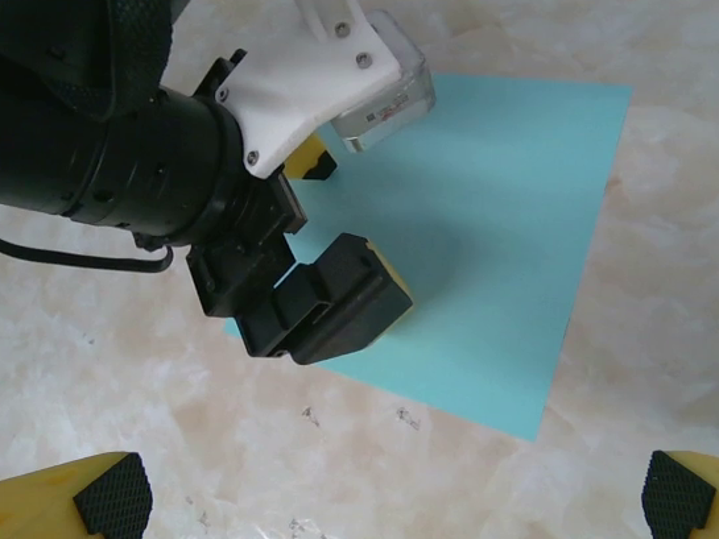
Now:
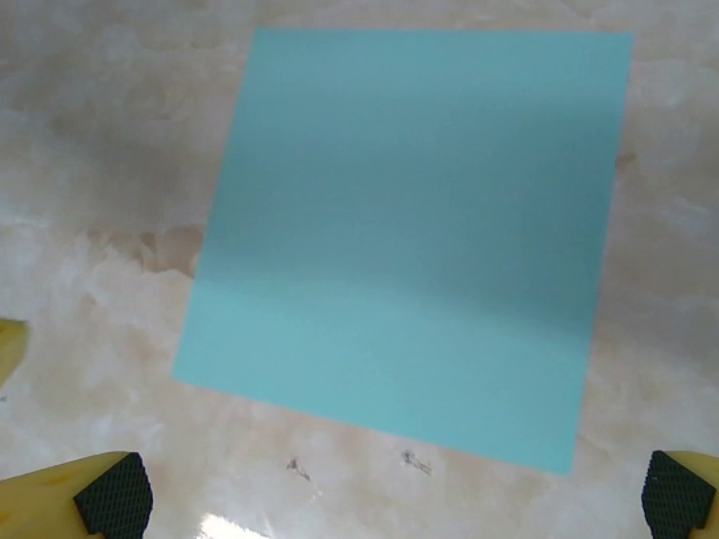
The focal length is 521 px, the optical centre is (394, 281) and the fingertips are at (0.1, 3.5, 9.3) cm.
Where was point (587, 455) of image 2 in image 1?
[553, 425]
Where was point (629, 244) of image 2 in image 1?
[609, 250]
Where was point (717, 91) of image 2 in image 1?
[694, 132]
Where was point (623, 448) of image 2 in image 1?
[585, 422]
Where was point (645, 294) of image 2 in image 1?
[617, 293]
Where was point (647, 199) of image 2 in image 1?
[627, 215]
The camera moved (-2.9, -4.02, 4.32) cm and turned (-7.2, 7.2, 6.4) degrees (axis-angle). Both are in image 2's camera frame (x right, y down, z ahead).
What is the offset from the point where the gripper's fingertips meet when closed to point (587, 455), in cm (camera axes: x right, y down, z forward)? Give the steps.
Match in image 1: (553, 425)
Lens distortion: small
With the camera's turn undone = (553, 425) rotated by (7.2, -7.2, -6.4) degrees = (491, 339)
Parallax in y = 339 − 455 = -116 px
Pixels from centre = 339 − 281 = 58 px
Depth = (focal length × move down − pixels from centre × move ahead) / parallax = (521 × (-4.02) − 58 × 4.32) / (-116) = (-2094.42 − 250.56) / (-116) = -2344.98 / (-116) = 20.2 cm
Right of the camera = (x − centre x) × depth / focal length = (587 − 394) × 20.2 / 521 = 7.5 cm
Down from the camera = (y − centre y) × depth / focal length = (455 − 281) × 20.2 / 521 = 6.7 cm
Offset = (right, down, depth) − fingertips = (7.5, 6.7, 20.2) − (0.1, 3.5, 9.3) = (7.4, 3.2, 10.9) cm
Would closing now pinch that exact spot? no
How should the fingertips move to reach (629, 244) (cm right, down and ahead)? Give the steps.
Match in image 1: (609, 250)
Lens distortion: small
With the camera's turn undone = (609, 250) rotated by (7.2, -7.2, -6.4) degrees = (531, 166)
Parallax in x = 531 − 629 = -98 px
Pixels from centre = 531 − 394 = 137 px
Depth = (focal length × move right − pixels from centre × move ahead) / parallax = (521 × (-2.9) − 137 × 4.32) / (-98) = (-1510.9 − 591.84) / (-98) = -2102.74 / (-98) = 21.5 cm
Right of the camera = (x − centre x) × depth / focal length = (629 − 394) × 21.5 / 521 = 9.7 cm
Down from the camera = (y − centre y) × depth / focal length = (244 − 281) × 21.5 / 521 = -1.5 cm
Offset = (right, down, depth) − fingertips = (9.7, -1.5, 21.5) − (0.1, 3.5, 9.3) = (9.6, -5.0, 12.2) cm
Would closing now pinch that exact spot? no
